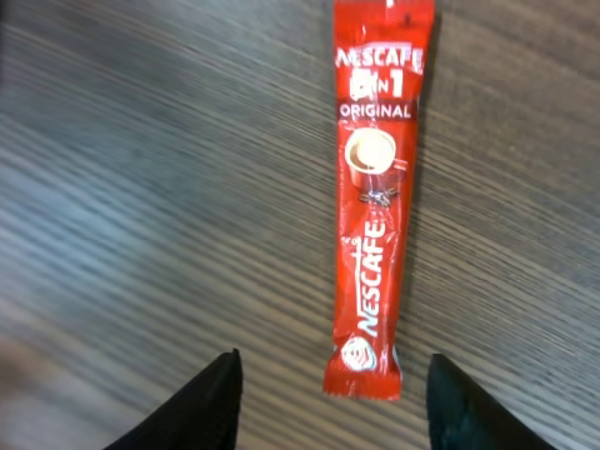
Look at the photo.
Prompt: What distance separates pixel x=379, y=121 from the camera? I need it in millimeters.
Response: Approx. 139 millimeters.

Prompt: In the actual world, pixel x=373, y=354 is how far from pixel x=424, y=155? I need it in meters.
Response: Approx. 0.081 meters.

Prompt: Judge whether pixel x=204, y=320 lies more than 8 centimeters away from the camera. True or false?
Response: True.

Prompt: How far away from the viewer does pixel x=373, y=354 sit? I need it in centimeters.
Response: Approx. 16.2 centimeters.

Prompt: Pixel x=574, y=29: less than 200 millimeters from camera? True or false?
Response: True.

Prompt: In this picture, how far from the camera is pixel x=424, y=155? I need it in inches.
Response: Approx. 5.8 inches.

